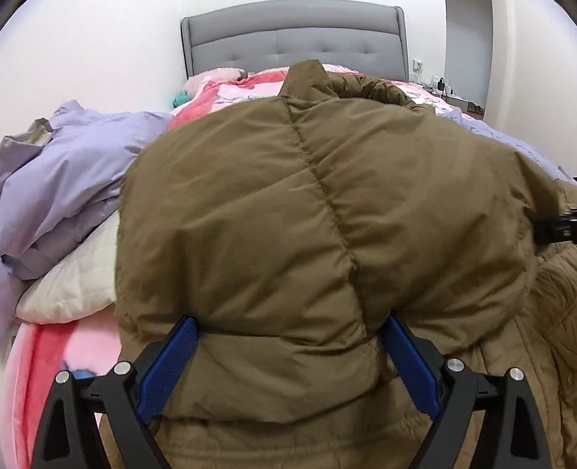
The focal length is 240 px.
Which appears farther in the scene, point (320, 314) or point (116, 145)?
point (116, 145)

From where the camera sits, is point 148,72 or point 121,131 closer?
point 121,131

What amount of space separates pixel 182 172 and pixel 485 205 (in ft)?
0.458

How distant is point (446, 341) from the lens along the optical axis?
0.297 ft

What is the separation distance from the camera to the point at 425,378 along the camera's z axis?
0.199 ft

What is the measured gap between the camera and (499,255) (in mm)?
83

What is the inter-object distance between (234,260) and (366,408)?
0.090 meters

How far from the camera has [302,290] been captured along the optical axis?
0.286 feet

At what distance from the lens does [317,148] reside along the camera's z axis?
10.3cm

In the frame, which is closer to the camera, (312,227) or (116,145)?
(312,227)

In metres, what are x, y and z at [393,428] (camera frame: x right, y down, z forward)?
(0.049, 0.089, 0.078)

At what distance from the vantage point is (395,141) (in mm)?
100

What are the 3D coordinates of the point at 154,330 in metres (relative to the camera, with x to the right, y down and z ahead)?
(-0.062, 0.043, 0.093)

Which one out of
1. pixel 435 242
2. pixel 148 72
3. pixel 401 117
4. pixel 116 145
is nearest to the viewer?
pixel 435 242

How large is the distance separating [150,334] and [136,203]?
0.065m

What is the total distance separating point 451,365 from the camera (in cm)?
5.9

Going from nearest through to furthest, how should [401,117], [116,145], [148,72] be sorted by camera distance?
[401,117], [116,145], [148,72]

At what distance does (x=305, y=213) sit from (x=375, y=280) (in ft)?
0.122

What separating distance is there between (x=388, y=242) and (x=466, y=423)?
70 millimetres

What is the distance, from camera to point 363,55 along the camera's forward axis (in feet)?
4.201

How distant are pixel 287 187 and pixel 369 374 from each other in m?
0.086

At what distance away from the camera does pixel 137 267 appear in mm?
95

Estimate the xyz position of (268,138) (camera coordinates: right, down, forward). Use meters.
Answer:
(-0.009, -0.044, 0.105)
